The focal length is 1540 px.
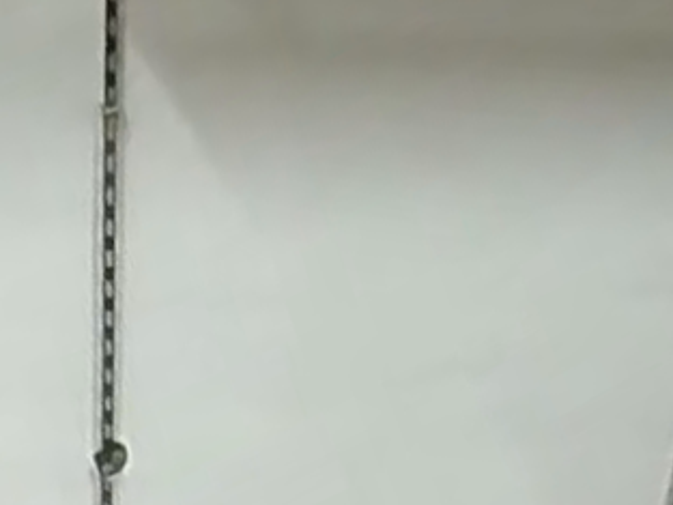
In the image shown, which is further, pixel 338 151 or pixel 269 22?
pixel 338 151

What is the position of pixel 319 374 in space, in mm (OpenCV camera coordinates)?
(-14, 101, 1269)

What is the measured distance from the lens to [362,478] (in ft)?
4.36

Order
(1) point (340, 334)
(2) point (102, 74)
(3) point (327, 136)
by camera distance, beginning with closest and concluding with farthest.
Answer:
1. (2) point (102, 74)
2. (3) point (327, 136)
3. (1) point (340, 334)

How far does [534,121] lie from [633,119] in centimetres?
7.4

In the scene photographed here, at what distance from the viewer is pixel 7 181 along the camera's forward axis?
1060 mm

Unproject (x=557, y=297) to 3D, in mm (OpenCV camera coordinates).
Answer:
(182, 37, 1262)

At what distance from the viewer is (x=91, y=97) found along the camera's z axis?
103.9 cm

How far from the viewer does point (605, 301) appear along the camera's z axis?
1.26 m

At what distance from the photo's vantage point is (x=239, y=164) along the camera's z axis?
1.11 metres

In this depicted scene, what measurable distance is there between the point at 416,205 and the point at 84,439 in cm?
31.1

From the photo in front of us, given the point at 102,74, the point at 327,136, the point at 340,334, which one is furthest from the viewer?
the point at 340,334

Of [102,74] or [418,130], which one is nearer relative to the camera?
[102,74]

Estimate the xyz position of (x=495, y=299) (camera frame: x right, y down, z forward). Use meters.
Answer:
(0.131, 0.039, 1.262)

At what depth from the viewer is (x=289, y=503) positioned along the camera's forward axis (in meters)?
1.32

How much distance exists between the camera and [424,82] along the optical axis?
3.670ft

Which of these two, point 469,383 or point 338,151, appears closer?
point 338,151

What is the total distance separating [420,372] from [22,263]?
365 millimetres

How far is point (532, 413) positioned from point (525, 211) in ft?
0.65

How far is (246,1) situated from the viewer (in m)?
1.02

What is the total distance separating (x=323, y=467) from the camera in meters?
1.31

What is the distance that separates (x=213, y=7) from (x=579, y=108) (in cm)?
29.6

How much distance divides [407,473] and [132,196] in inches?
15.38
